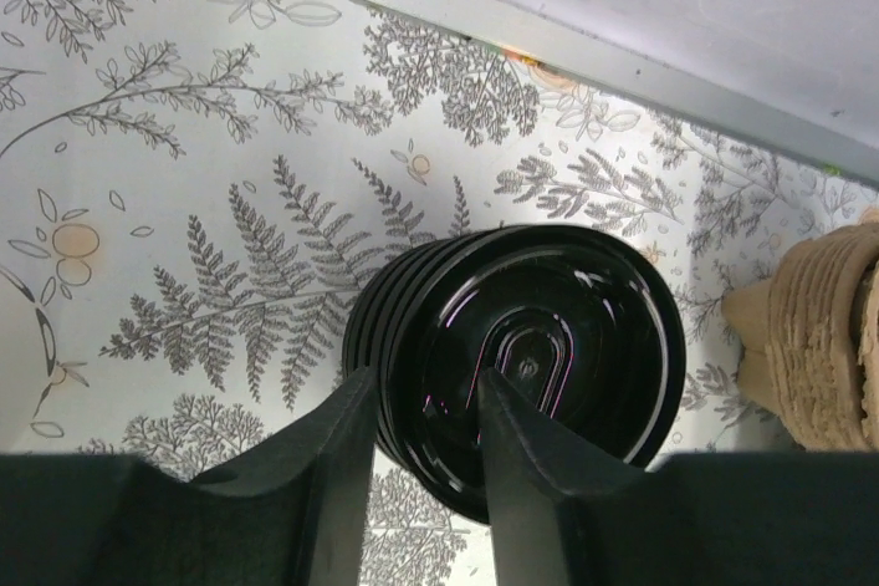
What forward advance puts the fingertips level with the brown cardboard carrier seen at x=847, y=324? 5.0 cm more.
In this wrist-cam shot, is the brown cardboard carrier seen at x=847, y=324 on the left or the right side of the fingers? The answer is right.
